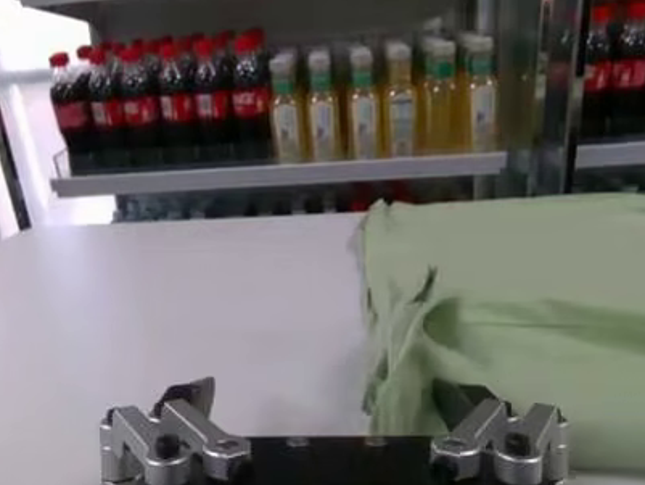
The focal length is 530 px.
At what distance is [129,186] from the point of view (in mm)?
1038

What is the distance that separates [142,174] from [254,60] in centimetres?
30.6

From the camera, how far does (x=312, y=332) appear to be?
30.9 cm

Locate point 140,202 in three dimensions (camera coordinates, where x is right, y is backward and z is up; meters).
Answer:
(-0.466, -1.336, 0.102)

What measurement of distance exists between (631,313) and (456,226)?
16.1 centimetres

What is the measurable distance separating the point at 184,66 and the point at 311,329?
819mm

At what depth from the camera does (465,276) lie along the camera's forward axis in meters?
0.350

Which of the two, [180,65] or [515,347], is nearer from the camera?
[515,347]

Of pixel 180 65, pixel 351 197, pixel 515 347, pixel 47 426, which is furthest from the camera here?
pixel 351 197

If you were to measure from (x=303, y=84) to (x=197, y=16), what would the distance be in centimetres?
41.8

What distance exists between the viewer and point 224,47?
1002 millimetres

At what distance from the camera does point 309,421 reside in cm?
23.9

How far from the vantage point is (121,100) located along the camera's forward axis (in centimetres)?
100.7

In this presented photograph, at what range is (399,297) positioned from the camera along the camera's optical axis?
0.315 m

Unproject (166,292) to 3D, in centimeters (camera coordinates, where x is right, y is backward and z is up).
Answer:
(-11.1, -36.9, -3.5)

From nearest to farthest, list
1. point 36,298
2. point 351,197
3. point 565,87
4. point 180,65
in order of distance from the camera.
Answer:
point 36,298 < point 565,87 < point 180,65 < point 351,197

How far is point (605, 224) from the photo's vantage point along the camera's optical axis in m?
0.424

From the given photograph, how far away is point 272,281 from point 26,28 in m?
1.600

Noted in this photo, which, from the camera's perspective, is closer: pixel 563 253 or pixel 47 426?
pixel 47 426

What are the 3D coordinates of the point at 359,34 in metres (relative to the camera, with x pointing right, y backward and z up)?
(0.085, -1.271, 0.487)

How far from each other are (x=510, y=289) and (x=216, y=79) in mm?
801

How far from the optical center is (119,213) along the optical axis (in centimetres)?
127.2

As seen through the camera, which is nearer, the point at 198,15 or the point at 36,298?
the point at 36,298
